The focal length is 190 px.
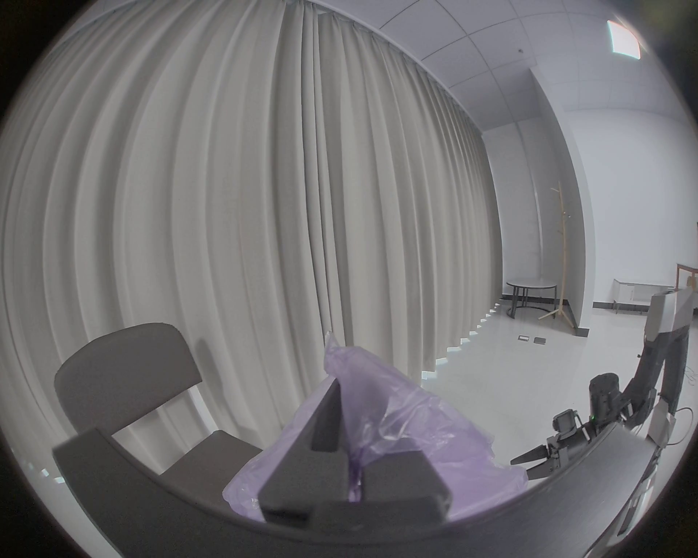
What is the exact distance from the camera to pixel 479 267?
1.728m

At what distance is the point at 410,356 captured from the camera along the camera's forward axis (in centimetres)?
108.9

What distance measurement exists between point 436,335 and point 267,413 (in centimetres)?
112.0

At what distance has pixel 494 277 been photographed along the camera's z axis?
7.092ft

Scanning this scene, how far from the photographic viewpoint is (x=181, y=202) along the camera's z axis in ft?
1.482

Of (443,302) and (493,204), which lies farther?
(493,204)

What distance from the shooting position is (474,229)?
5.261ft

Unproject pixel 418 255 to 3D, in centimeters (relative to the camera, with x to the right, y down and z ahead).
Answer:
(39.0, -13.4, 101.1)

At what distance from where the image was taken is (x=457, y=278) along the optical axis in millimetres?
1403

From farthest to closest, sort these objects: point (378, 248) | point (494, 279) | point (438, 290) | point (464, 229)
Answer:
point (494, 279) > point (464, 229) > point (438, 290) > point (378, 248)

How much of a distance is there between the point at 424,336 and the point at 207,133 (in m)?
1.519

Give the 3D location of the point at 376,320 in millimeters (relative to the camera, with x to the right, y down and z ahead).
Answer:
(142, 207, 942)

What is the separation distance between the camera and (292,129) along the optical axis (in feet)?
1.929

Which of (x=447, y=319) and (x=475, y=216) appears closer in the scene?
(x=447, y=319)

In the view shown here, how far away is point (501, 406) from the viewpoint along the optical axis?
77.2 cm

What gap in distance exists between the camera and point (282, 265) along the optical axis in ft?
2.241

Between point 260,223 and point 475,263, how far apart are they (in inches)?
73.76

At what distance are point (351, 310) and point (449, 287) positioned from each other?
35.11 inches

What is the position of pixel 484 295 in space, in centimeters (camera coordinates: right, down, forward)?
(155.7, 18.5, 187.0)

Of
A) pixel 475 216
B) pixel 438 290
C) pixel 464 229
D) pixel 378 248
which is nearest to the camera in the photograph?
pixel 378 248

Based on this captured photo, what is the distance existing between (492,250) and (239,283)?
8.906 ft

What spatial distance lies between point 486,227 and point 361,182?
1918 millimetres

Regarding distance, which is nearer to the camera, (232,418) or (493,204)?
(232,418)
